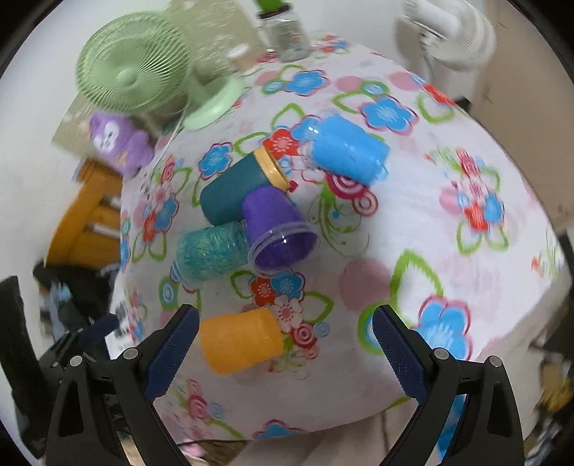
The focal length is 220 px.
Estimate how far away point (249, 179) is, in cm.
24.0
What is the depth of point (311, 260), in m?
0.245
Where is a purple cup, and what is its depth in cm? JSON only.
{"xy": [283, 222], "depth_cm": 19.4}
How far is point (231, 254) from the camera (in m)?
0.235
